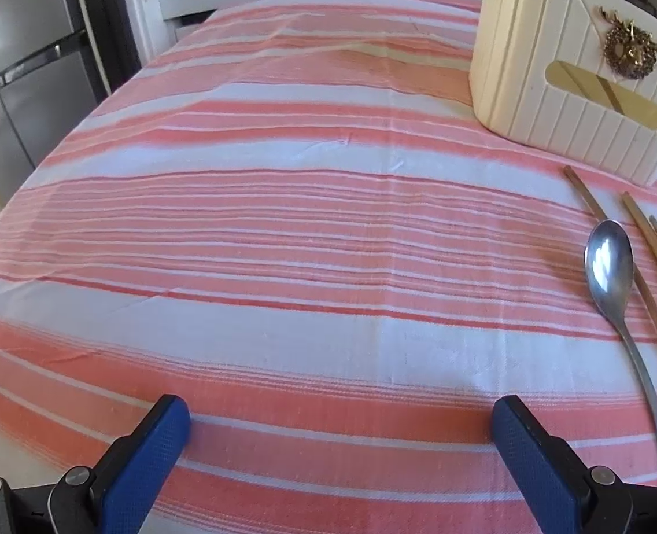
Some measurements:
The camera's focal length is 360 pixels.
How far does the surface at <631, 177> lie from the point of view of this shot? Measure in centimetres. Approx. 18.4 centimetres.
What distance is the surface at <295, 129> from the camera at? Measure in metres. Approx. 0.206 metres.
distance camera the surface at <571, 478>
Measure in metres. Approx. 0.056 metres.
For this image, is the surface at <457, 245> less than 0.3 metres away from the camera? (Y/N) Y.
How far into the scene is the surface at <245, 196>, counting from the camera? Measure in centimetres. Approx. 17.0 centimetres.
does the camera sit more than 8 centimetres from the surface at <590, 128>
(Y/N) Y.
